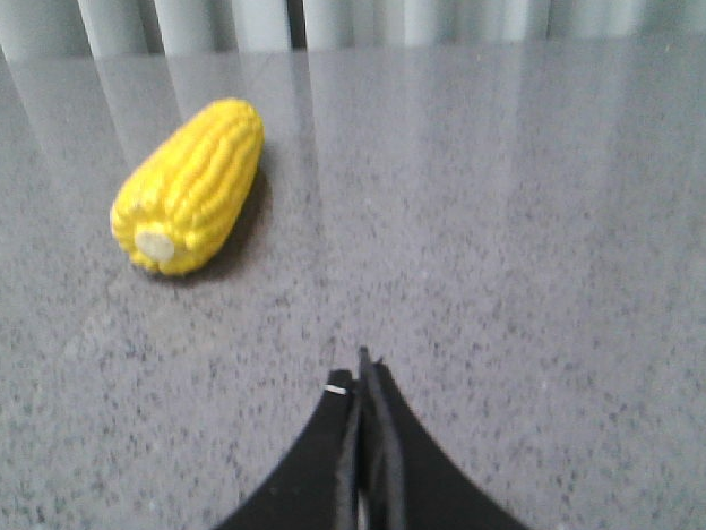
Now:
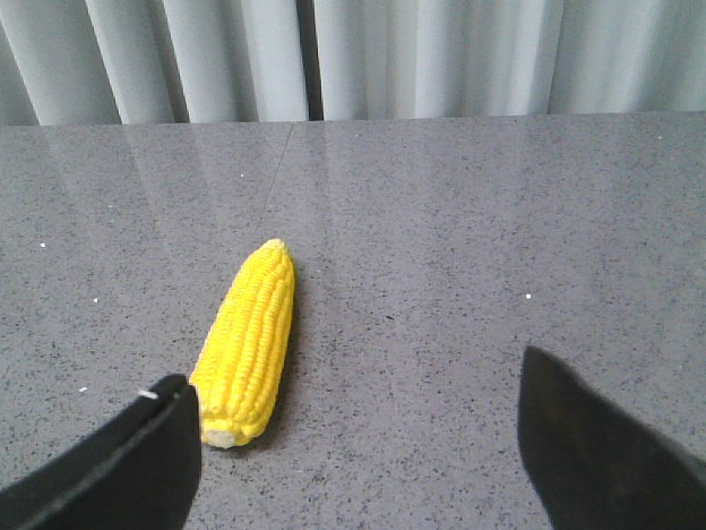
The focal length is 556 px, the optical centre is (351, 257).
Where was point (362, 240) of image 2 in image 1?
[345, 125]
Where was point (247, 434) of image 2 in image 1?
[191, 247]
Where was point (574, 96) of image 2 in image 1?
[573, 24]
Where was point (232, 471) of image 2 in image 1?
[173, 298]
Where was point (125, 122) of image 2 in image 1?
[96, 57]
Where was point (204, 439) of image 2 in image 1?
[138, 260]
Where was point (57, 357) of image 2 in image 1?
out of view
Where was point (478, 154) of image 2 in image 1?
[473, 66]
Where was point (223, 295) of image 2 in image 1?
hidden
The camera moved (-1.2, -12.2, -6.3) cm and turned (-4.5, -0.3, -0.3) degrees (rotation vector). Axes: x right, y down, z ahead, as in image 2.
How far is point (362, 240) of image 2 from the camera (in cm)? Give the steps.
In image 1: (345, 125)
Lens distortion: small
Without the rotation = (345, 125) rotated by (4.5, 0.3, 0.3) degrees = (349, 78)
Parallax in y = 78 − 240 = -162 px
Pixels from centre = 78 − 257 = -179 px
Depth = (focal length × move down − pixels from centre × move ahead) ÷ parallax = (556 × (-12.2) − (-179) × (-6.3)) ÷ (-162) = (-6783.2 − 1127.7) ÷ (-162) = -7910.9 ÷ (-162) = 48.8 cm
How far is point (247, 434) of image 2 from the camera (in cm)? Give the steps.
In image 1: (191, 247)
Lens distortion: small
Without the rotation = (191, 247) rotated by (4.5, 0.3, 0.3) degrees = (194, 202)
Parallax in y = 202 − 434 = -232 px
Pixels from centre = 202 − 257 = -55 px
Depth = (focal length × move down − pixels from centre × move ahead) ÷ parallax = (556 × (-12.2) − (-55) × (-6.3)) ÷ (-232) = (-6783.2 − 346.5) ÷ (-232) = -7129.7 ÷ (-232) = 30.7 cm
